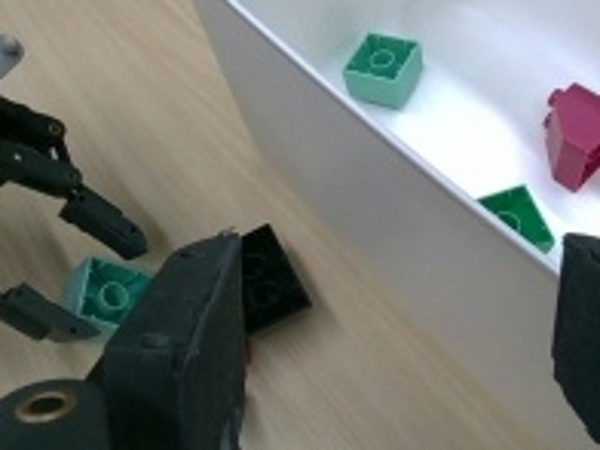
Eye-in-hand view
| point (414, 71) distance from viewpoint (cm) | 35.3 |
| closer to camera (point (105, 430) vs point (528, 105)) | point (105, 430) |
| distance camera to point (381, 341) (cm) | 29.7 |
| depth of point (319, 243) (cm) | 32.8 |
